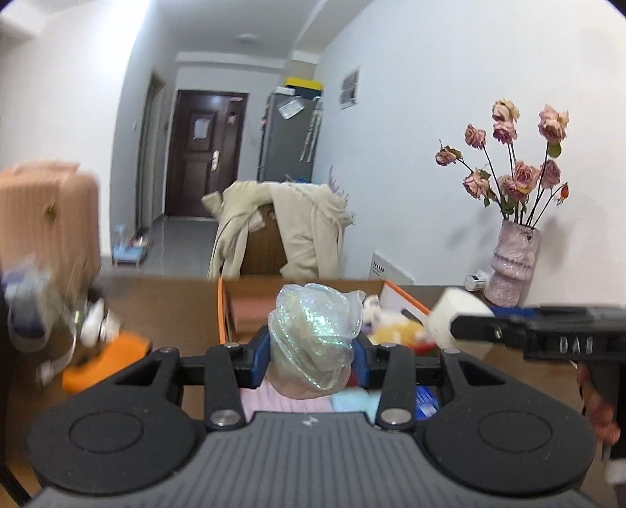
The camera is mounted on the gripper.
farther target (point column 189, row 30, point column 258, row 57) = point column 258, row 57
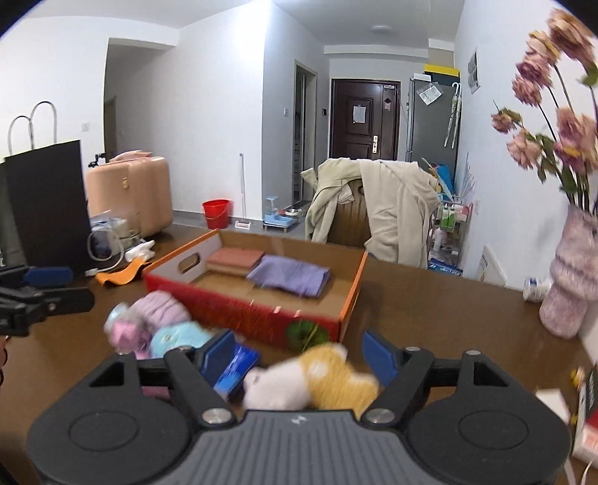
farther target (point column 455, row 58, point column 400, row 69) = point column 400, row 69
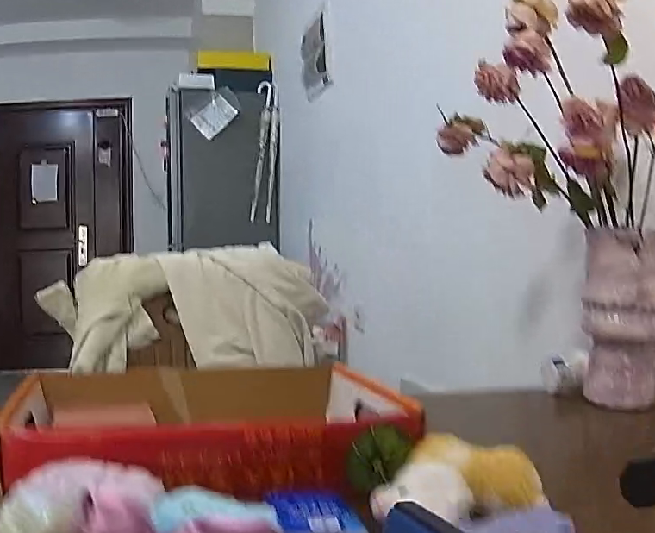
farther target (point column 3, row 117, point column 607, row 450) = point column 3, row 117
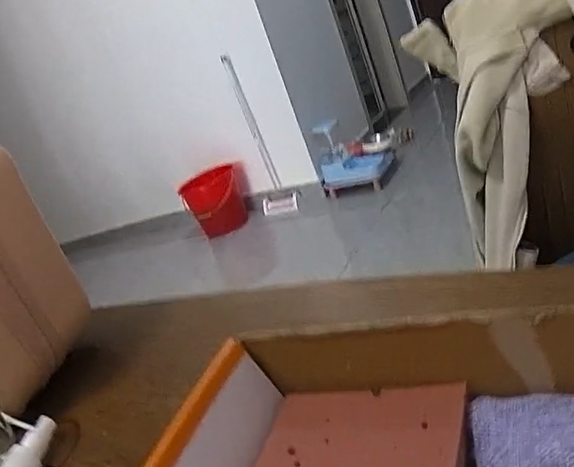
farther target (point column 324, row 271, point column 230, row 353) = point column 324, row 271
